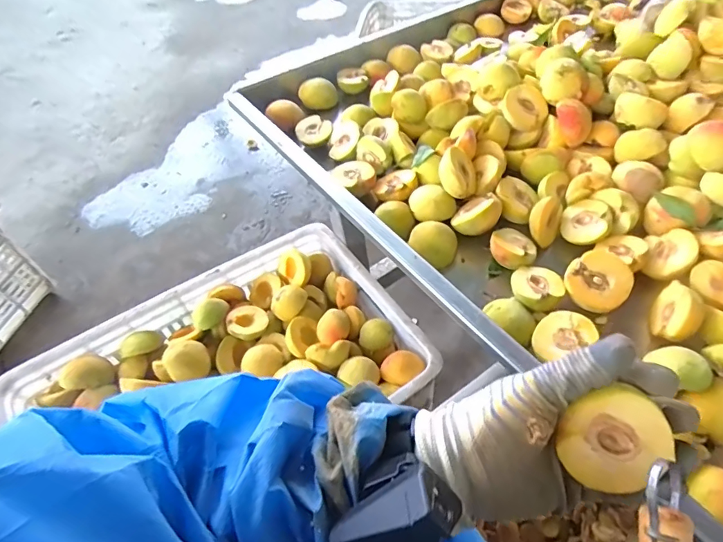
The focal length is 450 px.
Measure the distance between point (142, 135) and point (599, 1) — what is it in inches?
54.62

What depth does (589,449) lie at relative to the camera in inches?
10.02

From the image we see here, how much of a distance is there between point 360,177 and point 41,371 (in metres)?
0.534

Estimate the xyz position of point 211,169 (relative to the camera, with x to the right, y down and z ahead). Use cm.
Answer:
(-43.5, -29.8, 137.6)

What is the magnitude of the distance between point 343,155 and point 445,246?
23.2 cm

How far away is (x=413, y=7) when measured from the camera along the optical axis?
4.491ft

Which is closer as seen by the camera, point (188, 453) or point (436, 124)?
point (188, 453)

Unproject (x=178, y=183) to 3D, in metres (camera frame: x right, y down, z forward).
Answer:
(-0.523, -0.253, 1.363)

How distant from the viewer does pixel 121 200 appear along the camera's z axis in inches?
52.78

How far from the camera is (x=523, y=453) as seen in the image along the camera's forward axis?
0.821ft

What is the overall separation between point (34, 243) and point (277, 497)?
1283mm

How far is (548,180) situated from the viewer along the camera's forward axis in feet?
1.852

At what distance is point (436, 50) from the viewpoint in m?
0.827

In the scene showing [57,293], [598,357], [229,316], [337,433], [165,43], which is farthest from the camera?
[165,43]

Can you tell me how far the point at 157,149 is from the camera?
1.425m

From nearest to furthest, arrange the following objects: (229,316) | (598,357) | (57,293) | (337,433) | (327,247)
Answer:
(598,357)
(337,433)
(229,316)
(327,247)
(57,293)

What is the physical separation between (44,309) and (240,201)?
0.506 metres

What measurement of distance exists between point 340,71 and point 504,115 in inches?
12.58

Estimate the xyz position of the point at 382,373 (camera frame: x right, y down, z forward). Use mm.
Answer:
(30, 141, 624)

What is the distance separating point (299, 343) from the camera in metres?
0.684

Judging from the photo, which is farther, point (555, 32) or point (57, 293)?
point (57, 293)

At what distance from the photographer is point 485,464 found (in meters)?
0.255

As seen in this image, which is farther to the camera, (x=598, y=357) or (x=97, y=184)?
(x=97, y=184)
